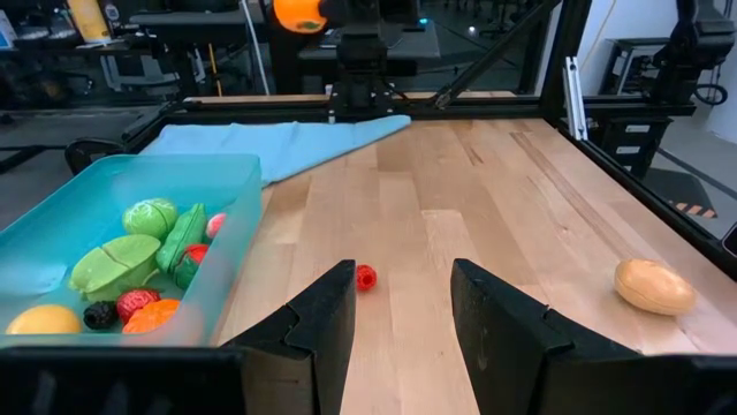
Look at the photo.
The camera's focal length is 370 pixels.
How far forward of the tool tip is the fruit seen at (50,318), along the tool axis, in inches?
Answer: 4.7 inches
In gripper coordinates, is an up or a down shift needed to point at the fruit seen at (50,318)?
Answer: Down
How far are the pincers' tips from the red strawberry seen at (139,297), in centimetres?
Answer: 26.9 centimetres
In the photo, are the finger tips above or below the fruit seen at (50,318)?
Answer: Above
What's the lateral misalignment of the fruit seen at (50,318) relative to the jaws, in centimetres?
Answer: Left by 23.6 centimetres
